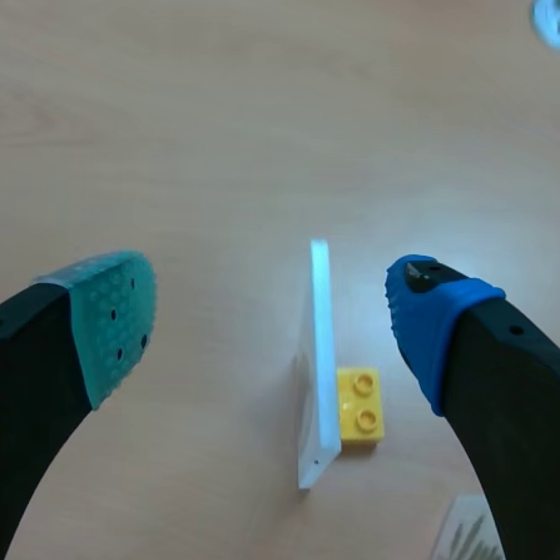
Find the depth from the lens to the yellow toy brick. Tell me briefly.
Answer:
That's 231 mm.
